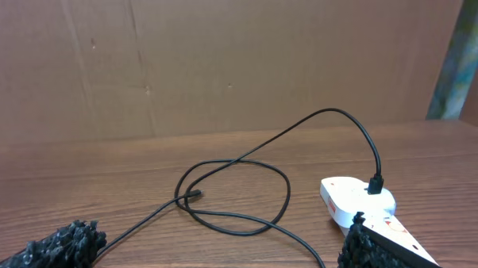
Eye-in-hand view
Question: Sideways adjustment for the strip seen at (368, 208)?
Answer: 16.3 centimeters right

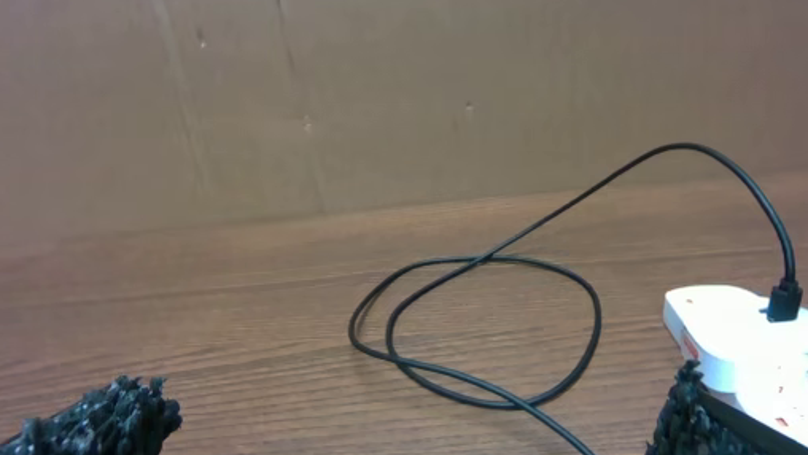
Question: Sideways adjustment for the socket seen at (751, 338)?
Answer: 18.5 centimeters right

